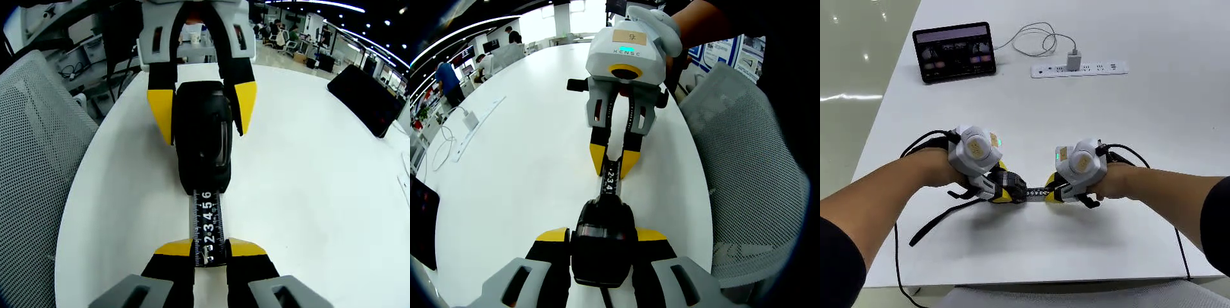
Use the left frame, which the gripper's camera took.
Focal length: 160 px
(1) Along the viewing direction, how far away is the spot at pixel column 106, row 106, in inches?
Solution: 46.5
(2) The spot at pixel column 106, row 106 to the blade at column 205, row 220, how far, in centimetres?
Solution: 144.1
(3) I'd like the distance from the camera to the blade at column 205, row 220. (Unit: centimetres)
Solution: 12.4
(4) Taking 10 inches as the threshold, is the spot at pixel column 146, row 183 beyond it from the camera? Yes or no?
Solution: no
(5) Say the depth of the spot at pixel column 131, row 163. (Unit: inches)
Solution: 6.9
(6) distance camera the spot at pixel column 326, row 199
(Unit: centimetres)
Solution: 13.9
